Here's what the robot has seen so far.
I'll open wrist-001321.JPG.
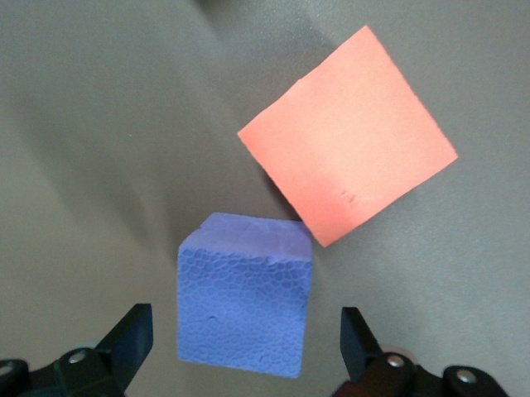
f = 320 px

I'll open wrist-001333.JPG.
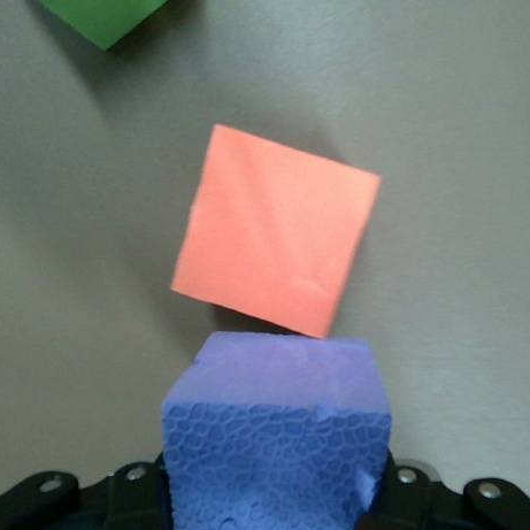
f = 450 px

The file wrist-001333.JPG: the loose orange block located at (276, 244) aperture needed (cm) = 6.0
